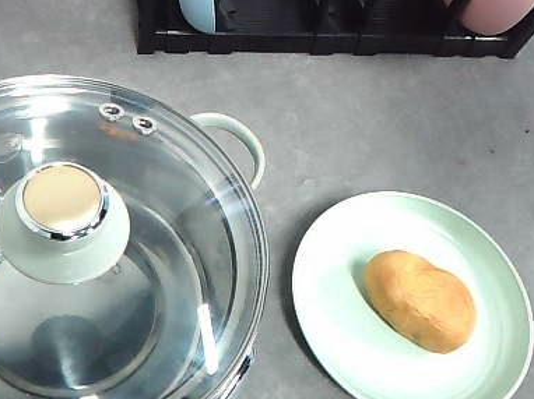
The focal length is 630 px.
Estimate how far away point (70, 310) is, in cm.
45.9
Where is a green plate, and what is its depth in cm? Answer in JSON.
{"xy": [414, 384], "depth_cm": 51.8}
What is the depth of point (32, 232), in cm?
31.8
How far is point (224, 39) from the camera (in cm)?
62.9
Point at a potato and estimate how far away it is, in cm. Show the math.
Pixel: (427, 303)
Opposite edges: (401, 332), (436, 268)
Apparent size = √((436 − 401)² + (332 − 268)²) = 73 px
Physical size ≈ 5.8 cm
Distance from the camera = focal length × physical size / apparent size = 630 × 5.8 / 73 = 50.1 cm
